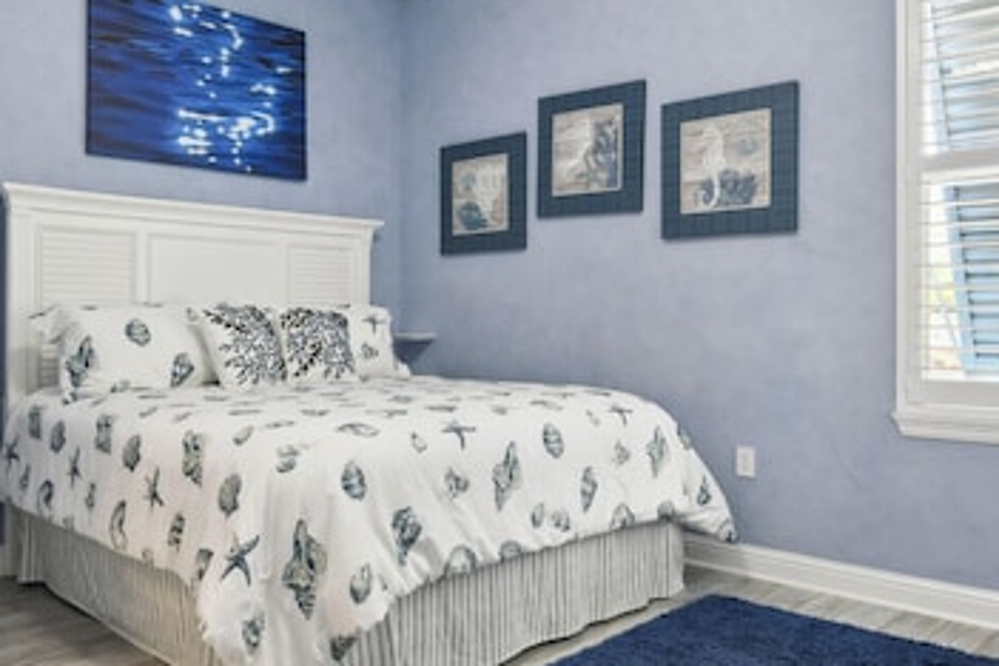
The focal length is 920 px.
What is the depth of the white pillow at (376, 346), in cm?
409.0
